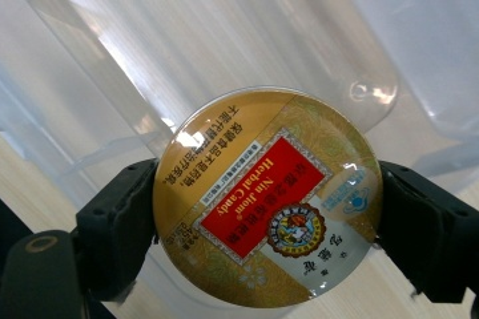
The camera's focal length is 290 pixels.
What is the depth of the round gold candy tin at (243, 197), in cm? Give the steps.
Physical size ≈ 6.6 cm
Edges: (155, 197), (381, 197)
Size in pixels = 381 − 155 = 226 px
Distance = focal length × physical size / size in pixels = 290 × 6.6 / 226 = 8.5 cm
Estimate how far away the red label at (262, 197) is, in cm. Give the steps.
Physical size ≈ 3.3 cm
Edges: (222, 241), (302, 156)
Size in pixels = √((302 − 222)² + (241 − 156)²) = 117 px
Distance = focal length × physical size / size in pixels = 290 × 3.3 / 117 = 8.2 cm
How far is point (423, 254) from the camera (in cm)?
7.2
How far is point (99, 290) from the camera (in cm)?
7.0
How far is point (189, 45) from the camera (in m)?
0.198
